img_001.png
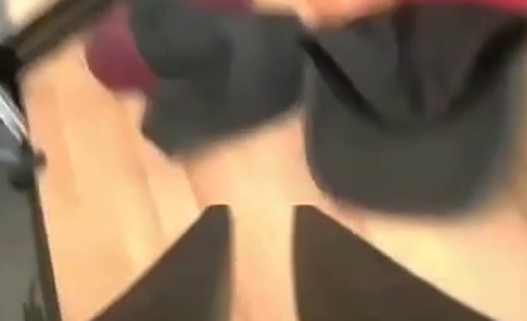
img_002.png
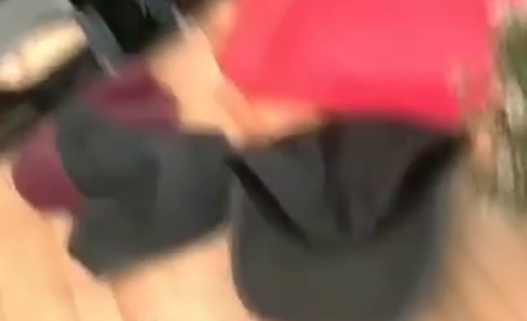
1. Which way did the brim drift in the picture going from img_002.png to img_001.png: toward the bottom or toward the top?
Toward the top.
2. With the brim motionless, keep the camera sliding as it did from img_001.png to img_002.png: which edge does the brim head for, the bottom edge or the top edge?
The bottom edge.
